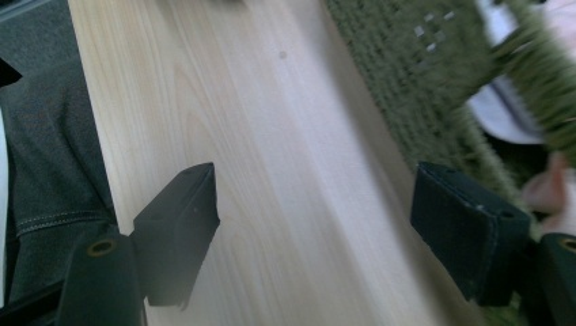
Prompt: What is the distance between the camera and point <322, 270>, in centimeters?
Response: About 18 cm.

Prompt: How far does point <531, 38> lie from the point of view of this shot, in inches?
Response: About 3 in.

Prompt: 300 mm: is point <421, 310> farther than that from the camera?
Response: Nope.

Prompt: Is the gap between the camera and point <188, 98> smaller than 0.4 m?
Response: Yep.

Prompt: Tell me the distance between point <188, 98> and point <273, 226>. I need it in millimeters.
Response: About 113 mm.

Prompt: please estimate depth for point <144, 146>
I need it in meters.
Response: About 0.21 m.

